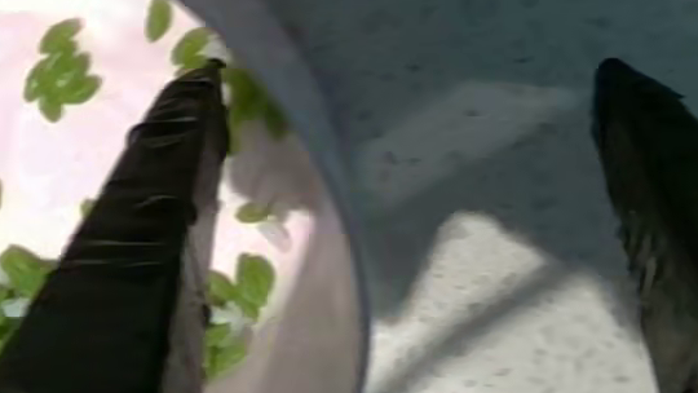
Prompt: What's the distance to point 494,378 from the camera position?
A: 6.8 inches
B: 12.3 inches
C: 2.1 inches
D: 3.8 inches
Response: A

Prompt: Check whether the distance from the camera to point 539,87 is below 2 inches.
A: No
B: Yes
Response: A

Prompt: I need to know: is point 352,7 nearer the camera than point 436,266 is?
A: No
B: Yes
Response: B

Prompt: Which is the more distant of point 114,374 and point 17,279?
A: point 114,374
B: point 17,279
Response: B

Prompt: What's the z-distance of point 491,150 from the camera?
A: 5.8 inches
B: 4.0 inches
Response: A

